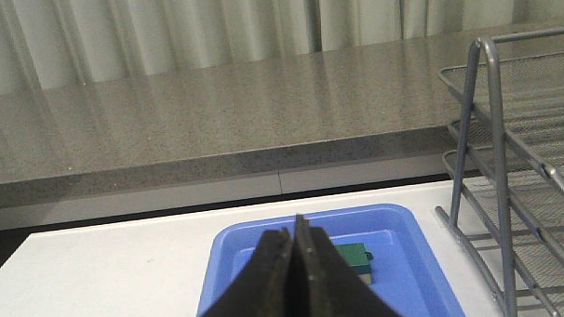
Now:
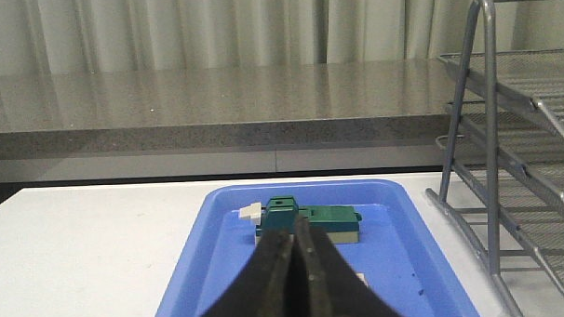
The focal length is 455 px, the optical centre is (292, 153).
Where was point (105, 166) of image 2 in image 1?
[109, 205]
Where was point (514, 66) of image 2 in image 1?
[518, 75]
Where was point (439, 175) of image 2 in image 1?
[447, 185]
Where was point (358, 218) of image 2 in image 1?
[369, 258]
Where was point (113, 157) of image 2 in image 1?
[115, 196]
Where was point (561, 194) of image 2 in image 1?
out of view
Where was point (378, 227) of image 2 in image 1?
[390, 262]
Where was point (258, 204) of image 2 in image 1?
hidden
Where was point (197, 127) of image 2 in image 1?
[197, 160]
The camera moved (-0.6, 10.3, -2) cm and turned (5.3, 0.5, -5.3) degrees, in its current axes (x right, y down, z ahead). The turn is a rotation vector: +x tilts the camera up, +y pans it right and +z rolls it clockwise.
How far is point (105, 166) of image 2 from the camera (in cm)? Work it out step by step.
Same point in image 1: (109, 205)
Lens distortion: small
Without the rotation = (109, 205) rotated by (-5.3, -0.5, 5.3) degrees = (96, 231)
Shift in y = 231 − 166 = 65 px
Pixels from centre = 231 − 153 = 78 px
Depth = (focal length × move down − pixels from centre × move ahead) ÷ shift = (455 × 10.3 − 78 × (-2)) ÷ 65 = (4686.5 − (-156)) ÷ 65 = 4842.5 ÷ 65 = 74.5 cm
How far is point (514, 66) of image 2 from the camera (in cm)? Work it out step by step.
Same point in image 1: (518, 75)
Lens distortion: small
Without the rotation = (518, 75) rotated by (-5.3, -0.5, 5.3) degrees = (515, 139)
Shift in y = 139 − 66 = 73 px
Pixels from centre = 139 − 153 = -14 px
Depth = (focal length × move down − pixels from centre × move ahead) ÷ shift = (455 × 10.3 − (-14) × (-2)) ÷ 73 = (4686.5 − 28) ÷ 73 = 4658.5 ÷ 73 = 63.8 cm
